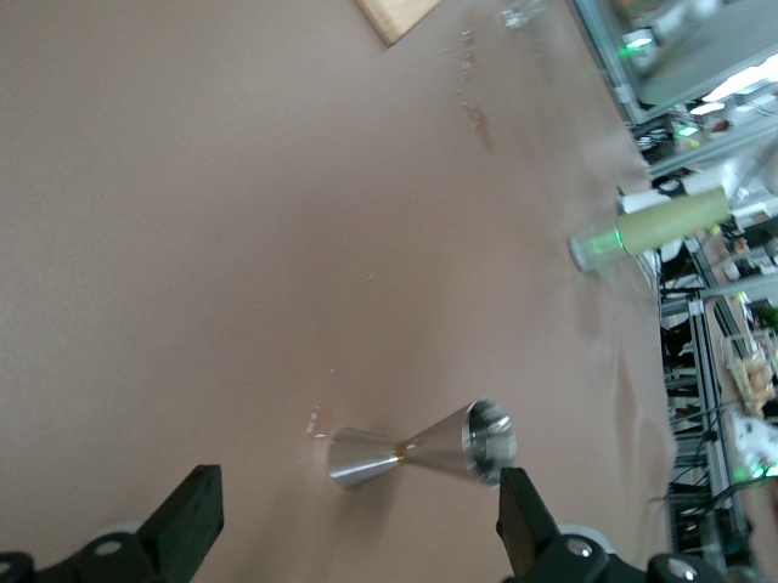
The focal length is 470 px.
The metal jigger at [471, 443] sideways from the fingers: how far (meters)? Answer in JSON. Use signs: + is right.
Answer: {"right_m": 0.052}
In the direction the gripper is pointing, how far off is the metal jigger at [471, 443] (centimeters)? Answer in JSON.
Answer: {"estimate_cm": 8.7}
